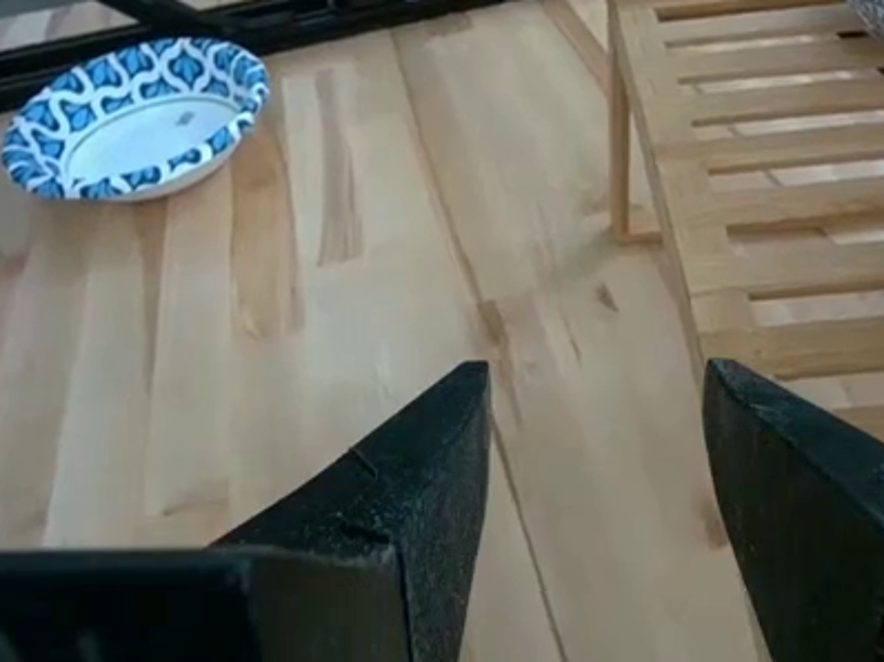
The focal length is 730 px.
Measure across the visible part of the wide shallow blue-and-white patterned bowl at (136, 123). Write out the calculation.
Physical span ≈ 18.8 cm
Edges: (3, 157), (270, 90)
Apparent span = √((270 − 3)² + (157 − 90)²) = 275 px
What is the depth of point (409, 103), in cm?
58.4
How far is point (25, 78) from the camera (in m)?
0.64
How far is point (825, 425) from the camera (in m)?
0.08
